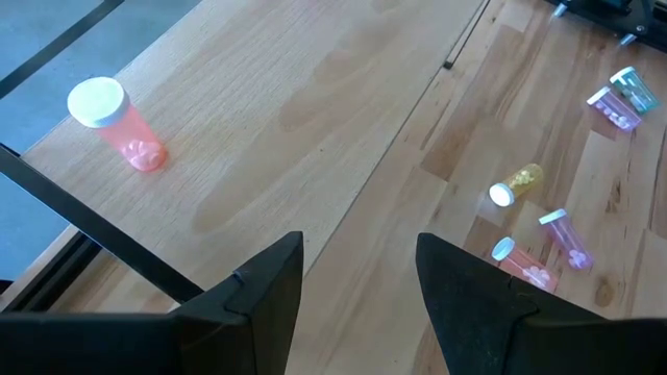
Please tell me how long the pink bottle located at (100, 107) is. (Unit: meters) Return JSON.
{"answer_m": 0.063}
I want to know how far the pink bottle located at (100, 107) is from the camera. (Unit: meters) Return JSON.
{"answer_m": 0.163}
